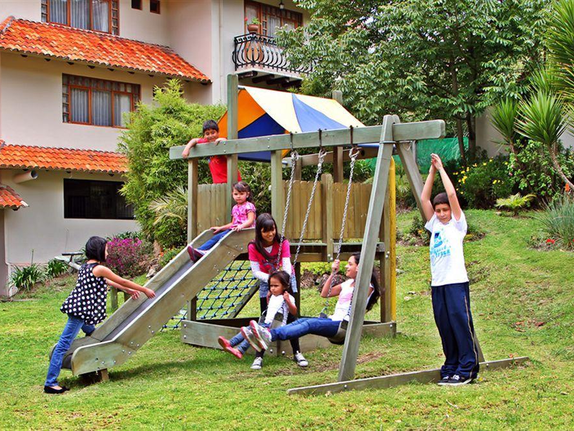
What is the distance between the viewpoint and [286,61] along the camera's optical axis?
85.7ft

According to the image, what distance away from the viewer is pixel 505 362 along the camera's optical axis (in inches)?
337

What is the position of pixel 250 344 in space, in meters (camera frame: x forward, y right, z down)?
(8.62, -0.40, 1.39)

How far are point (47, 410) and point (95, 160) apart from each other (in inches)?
660

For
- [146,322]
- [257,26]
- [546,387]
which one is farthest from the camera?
[257,26]

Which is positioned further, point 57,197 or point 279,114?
point 57,197

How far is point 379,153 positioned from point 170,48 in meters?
19.6

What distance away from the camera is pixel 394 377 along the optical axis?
767cm

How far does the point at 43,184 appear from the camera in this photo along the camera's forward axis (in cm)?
2282

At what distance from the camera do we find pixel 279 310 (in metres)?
8.97

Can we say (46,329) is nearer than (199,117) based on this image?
Yes

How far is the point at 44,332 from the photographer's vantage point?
12.9m

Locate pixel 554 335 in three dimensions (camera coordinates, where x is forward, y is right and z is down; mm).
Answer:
(10846, 3618, 1626)

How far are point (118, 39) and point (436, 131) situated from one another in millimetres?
18649

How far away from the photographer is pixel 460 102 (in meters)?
20.9

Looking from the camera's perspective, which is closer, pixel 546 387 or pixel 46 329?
pixel 546 387

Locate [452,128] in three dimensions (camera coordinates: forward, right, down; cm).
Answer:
(2538, 525, -275)

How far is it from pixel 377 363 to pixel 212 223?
10.5 ft

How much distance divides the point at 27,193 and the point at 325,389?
674 inches

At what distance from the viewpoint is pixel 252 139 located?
1013cm

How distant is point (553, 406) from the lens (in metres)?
6.76

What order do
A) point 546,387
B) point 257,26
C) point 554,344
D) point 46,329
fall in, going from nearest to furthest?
point 546,387 < point 554,344 < point 46,329 < point 257,26

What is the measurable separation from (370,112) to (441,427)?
15160 mm
